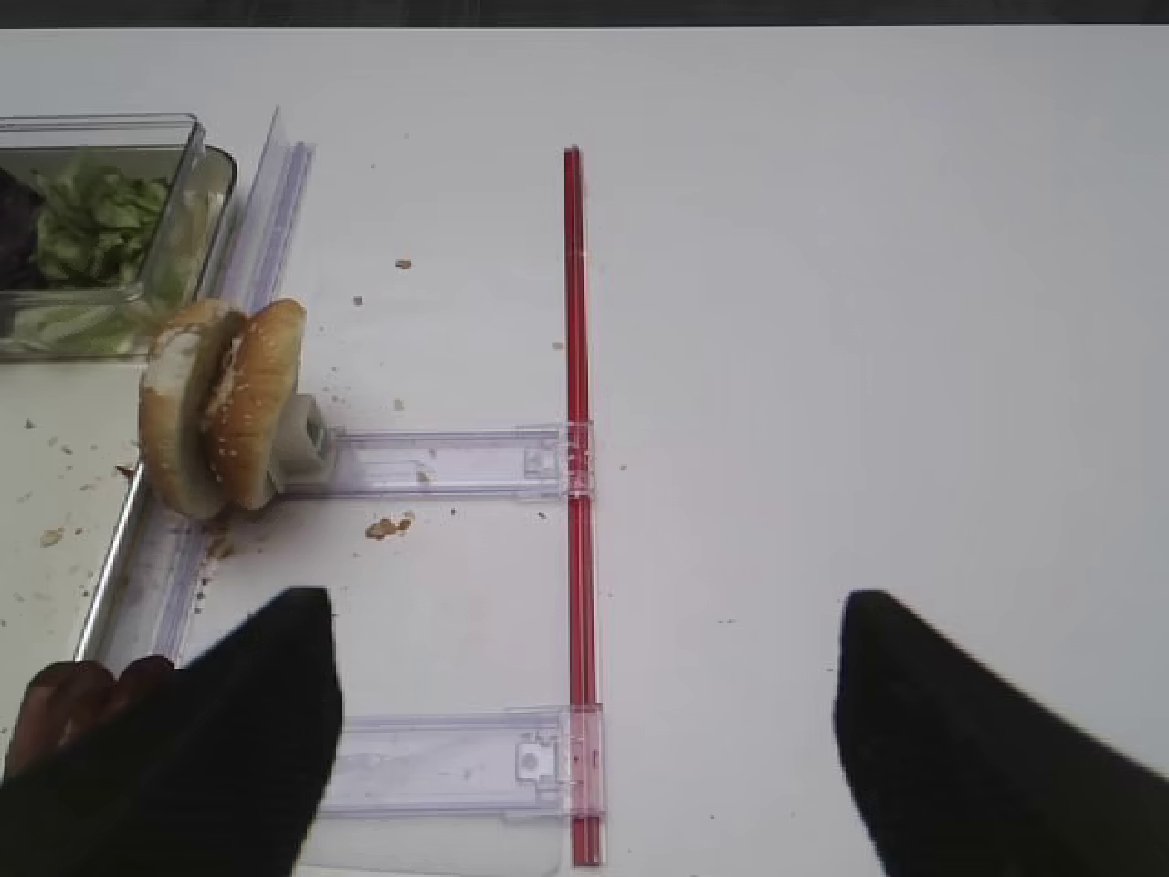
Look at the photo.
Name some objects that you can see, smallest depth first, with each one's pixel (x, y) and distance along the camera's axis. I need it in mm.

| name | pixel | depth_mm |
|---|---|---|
| clear plastic rail | [537, 762] | 329 |
| bread bun | [242, 415] | 332 |
| bread bun | [185, 359] | 332 |
| red strip | [583, 687] | 346 |
| brown crumb | [220, 547] | 381 |
| brown crumb | [384, 527] | 388 |
| clear plastic rail | [534, 461] | 409 |
| clear plastic container | [110, 225] | 456 |
| green lettuce | [95, 223] | 456 |
| clear plastic rail | [251, 278] | 478 |

